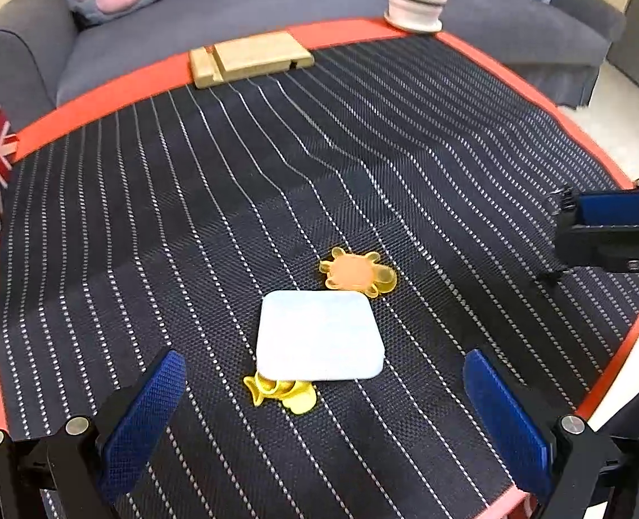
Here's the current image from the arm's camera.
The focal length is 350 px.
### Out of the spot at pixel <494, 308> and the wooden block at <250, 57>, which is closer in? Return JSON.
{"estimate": "spot at pixel <494, 308>"}

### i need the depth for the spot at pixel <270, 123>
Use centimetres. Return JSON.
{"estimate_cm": 27.6}

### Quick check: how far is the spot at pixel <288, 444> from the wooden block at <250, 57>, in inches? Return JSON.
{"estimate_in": 13.7}

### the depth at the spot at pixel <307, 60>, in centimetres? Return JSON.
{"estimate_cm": 32.6}

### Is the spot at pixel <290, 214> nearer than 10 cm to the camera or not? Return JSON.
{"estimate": false}

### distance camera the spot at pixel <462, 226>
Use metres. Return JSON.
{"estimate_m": 0.227}

